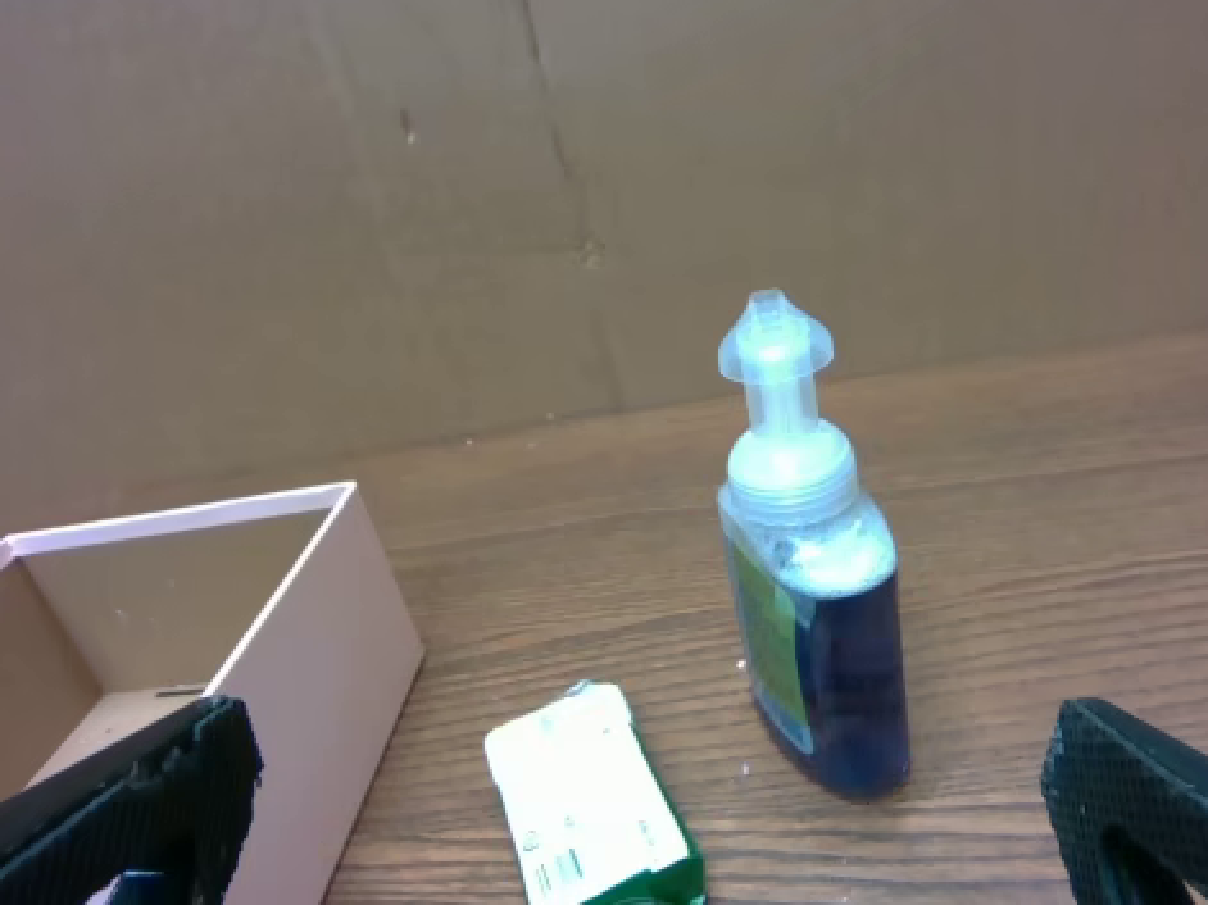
Tell me if the bottle at 804,521 is wider than 10 centimetres.
[a] Yes
[b] No
-> b
How long is the bottle at 804,521 in actual size?
[a] 18 centimetres
[b] 9 centimetres
-> a
